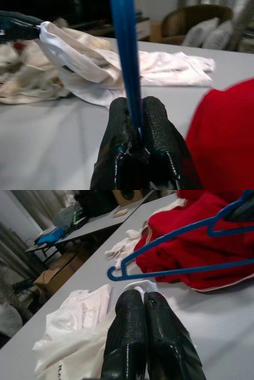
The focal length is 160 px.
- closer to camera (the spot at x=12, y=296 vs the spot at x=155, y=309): spot at x=155, y=309
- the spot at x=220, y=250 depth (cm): 26.9
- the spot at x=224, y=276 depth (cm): 28.9
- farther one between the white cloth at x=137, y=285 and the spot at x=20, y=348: spot at x=20, y=348
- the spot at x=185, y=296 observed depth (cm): 31.4
